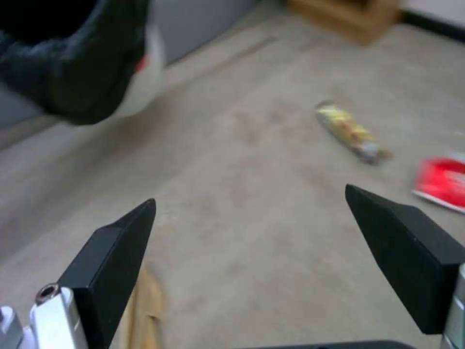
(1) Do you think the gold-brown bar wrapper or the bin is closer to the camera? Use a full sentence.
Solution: Of the gold-brown bar wrapper and the bin, the lower depth value goes to the bin.
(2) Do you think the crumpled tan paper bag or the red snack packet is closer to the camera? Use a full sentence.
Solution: Of the crumpled tan paper bag and the red snack packet, the lower depth value goes to the crumpled tan paper bag.
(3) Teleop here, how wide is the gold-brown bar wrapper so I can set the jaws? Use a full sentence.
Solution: From the image, the width of the gold-brown bar wrapper is estimated at 6.7 cm.
